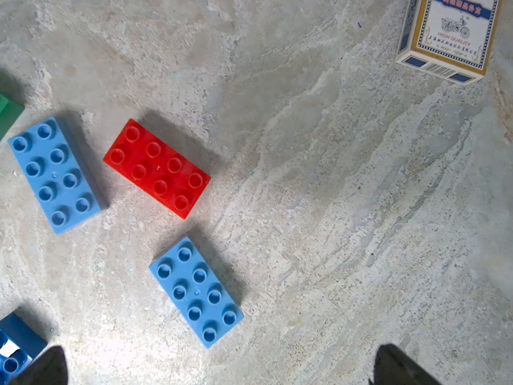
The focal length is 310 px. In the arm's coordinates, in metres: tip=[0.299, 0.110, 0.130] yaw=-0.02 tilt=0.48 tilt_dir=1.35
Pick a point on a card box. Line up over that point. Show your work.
Card box: pixel (456, 5)
Where the gripper would land: (200, 272)
Offset right in the picture ≈ 0.177 m
Offset up in the picture ≈ 0.171 m
Picture right, in the arm's axes = (cos(yaw), sin(yaw)) = (cos(-0.02), sin(-0.02)) = (1.000, -0.020)
Picture up, in the arm's axes = (-sin(yaw), cos(yaw)) = (0.020, 1.000)
Move = offset right · picture right + offset up · picture up = 0.177 · (1.000, -0.020) + 0.171 · (0.020, 1.000) = (0.180, 0.167) m
Target = tip + move = (0.299, 0.110) + (0.180, 0.167) = (0.479, 0.277) m
Distance to move = √(0.180² + 0.167²) = 0.246 m
Lined up already (within 0.02 m)? 0.246 ≥ 0.02, so no
